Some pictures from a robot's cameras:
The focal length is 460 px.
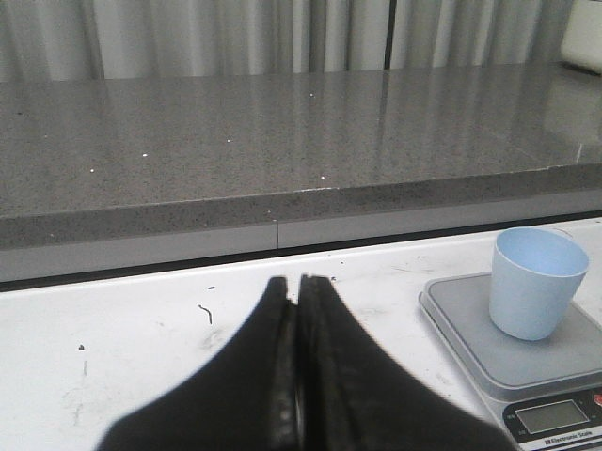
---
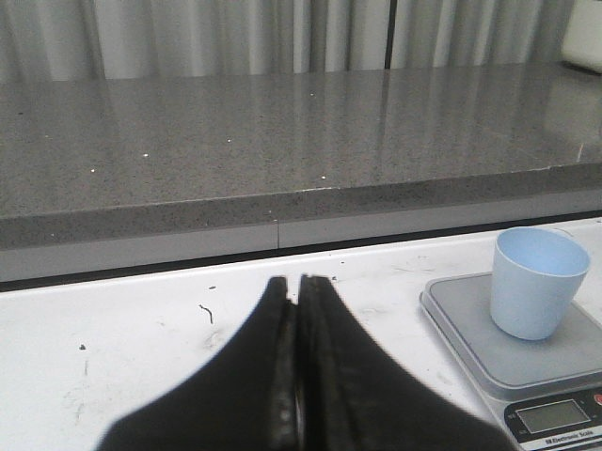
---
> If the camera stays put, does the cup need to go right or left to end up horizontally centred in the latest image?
Left
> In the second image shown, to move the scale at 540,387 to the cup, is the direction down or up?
Up
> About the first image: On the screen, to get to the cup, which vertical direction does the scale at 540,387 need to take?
Up
